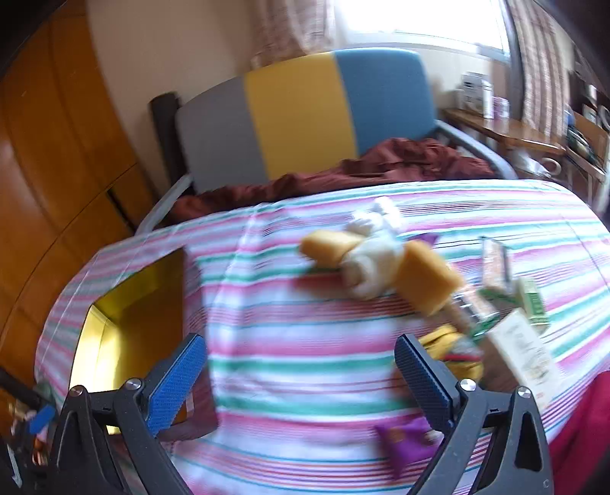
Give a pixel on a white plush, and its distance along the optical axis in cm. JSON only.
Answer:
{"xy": [370, 267], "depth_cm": 24.5}

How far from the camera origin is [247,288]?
330 mm

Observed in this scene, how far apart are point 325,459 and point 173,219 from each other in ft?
2.164

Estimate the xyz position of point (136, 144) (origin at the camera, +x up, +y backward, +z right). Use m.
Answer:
(0.778, -1.084, -1.050)

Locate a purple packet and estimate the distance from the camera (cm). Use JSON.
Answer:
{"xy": [408, 446], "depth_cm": 13.5}

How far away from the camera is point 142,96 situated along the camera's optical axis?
867 millimetres

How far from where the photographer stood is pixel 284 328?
263 mm

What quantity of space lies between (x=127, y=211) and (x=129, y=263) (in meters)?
0.826

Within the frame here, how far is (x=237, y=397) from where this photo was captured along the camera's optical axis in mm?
214

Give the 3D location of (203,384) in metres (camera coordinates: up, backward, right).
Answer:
(-0.123, -0.206, -0.101)

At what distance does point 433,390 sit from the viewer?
6.7 centimetres

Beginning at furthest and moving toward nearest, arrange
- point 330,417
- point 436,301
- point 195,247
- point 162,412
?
1. point 195,247
2. point 436,301
3. point 330,417
4. point 162,412

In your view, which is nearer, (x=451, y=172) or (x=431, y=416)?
(x=431, y=416)

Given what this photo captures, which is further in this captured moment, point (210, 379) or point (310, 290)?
point (310, 290)

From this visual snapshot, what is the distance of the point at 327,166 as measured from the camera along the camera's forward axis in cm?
89.8

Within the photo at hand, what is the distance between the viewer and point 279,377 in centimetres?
22.1

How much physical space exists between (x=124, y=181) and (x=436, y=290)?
4.995ft

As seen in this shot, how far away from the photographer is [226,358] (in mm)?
256

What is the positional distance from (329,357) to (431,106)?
101.9 centimetres
